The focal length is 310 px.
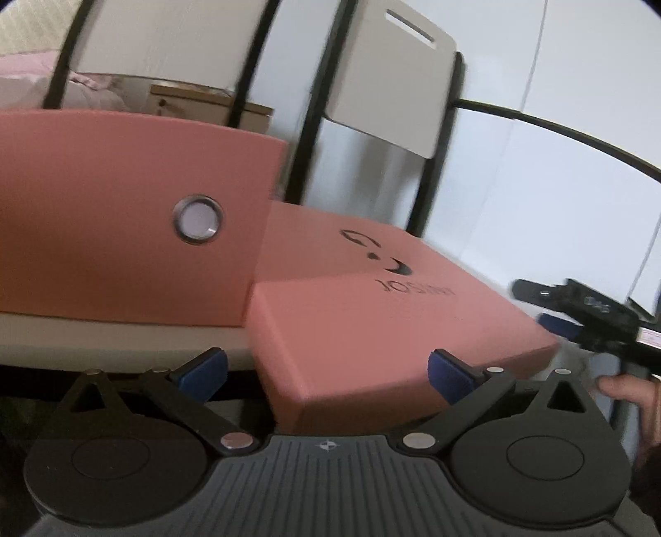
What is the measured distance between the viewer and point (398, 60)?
505 mm

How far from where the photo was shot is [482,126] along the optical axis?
56.6cm

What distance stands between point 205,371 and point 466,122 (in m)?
0.731

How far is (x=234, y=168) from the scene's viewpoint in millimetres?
144

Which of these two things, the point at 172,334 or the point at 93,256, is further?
the point at 172,334

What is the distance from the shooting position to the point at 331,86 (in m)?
0.470

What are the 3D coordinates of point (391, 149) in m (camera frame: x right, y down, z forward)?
(0.182, -0.364, 0.823)

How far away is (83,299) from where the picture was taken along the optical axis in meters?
0.132

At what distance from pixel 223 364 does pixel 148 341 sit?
2.40 inches

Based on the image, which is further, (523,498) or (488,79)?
(488,79)

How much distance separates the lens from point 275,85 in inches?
46.72

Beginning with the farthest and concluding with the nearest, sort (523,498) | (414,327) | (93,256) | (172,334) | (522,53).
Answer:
(522,53) → (414,327) → (172,334) → (93,256) → (523,498)

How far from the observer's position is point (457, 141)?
2.050 feet

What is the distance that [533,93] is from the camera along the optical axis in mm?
452

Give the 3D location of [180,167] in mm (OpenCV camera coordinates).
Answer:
(-71, -52, 131)

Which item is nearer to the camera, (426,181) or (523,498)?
(523,498)

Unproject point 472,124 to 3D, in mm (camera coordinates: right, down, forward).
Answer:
(330, -345, 588)

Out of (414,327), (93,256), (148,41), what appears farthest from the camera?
(148,41)

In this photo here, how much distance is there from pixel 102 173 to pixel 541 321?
38.9 centimetres

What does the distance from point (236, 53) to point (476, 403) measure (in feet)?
1.726

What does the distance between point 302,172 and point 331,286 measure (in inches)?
14.14

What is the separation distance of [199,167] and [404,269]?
0.209 meters

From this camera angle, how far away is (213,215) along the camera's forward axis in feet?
0.489
